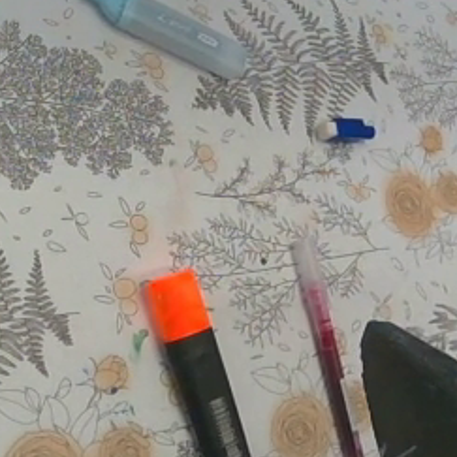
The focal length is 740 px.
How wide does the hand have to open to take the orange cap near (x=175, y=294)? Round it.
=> Looks like 3 cm.
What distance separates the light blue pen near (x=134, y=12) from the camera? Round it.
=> I'd say 40 cm.
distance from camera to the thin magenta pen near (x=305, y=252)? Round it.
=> 43 cm, roughly.
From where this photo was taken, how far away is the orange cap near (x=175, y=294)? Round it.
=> Close to 37 cm.
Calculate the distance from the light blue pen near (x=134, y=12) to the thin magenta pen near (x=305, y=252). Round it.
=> Straight line: 17 cm.
